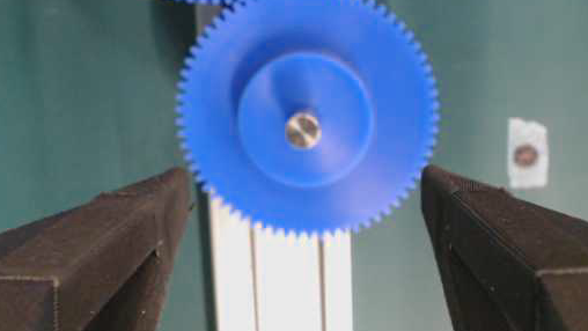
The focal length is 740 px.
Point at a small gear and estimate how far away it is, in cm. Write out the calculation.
Position in the image: (308, 96)
Endpoints: (177, 111), (438, 111)
Apparent span = 438 − 177 = 261 px
Actual span ≈ 9.7 cm
Depth = focal length × actual span ÷ apparent span = 740 × 9.7 ÷ 261 = 27.5 cm
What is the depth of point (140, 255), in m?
0.139
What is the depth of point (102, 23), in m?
0.331
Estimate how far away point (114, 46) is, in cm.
33.4
